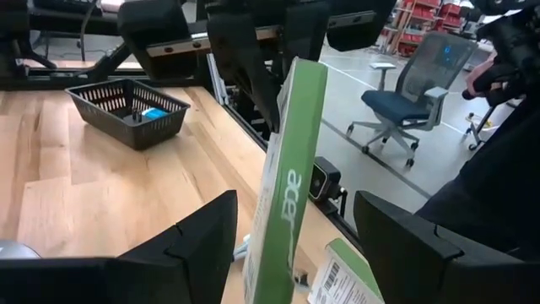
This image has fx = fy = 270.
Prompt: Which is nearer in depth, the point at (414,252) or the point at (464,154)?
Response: The point at (414,252)

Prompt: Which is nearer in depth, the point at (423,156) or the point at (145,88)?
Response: The point at (145,88)

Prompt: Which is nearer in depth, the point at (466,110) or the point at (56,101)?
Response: The point at (56,101)

